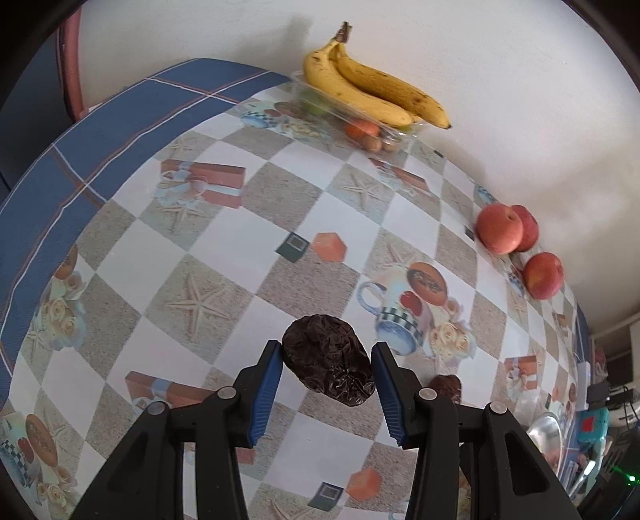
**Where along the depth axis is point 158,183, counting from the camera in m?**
0.177 m

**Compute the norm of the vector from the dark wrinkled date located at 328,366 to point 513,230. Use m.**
0.299 m

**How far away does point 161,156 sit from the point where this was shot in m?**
0.187 m

